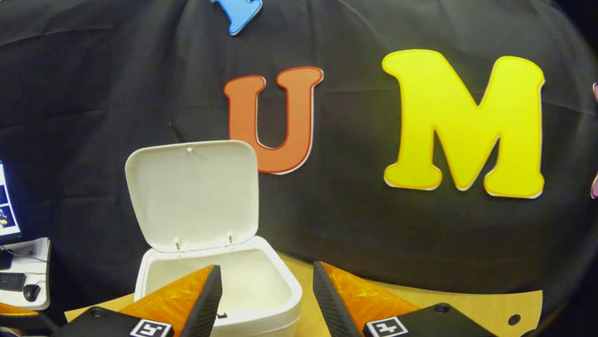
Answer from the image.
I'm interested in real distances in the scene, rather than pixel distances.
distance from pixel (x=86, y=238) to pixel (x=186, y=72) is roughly 89.0 cm
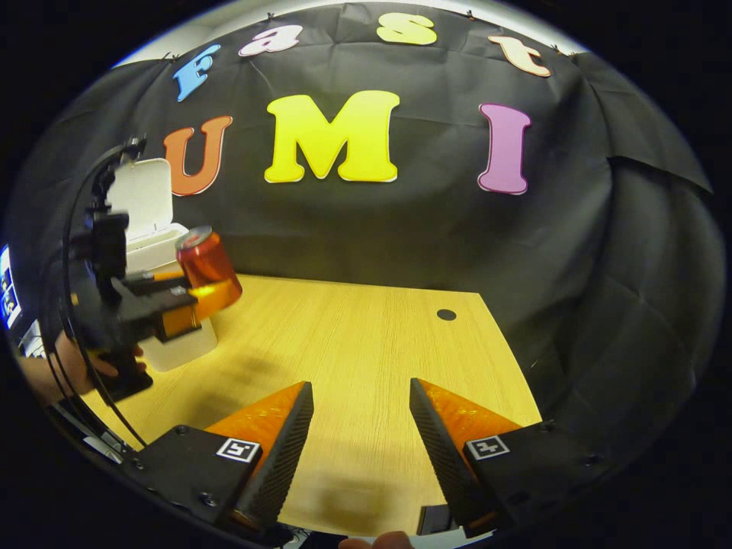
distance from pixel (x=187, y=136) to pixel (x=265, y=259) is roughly 58.5 cm
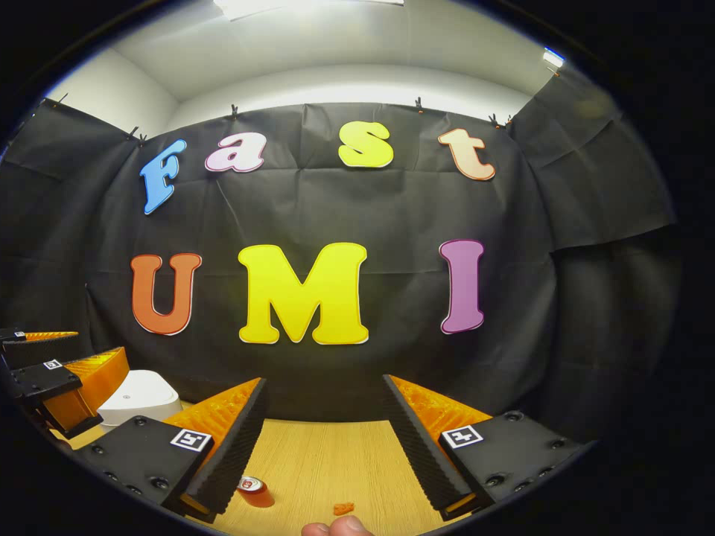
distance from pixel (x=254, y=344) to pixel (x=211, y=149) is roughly 80.8 cm
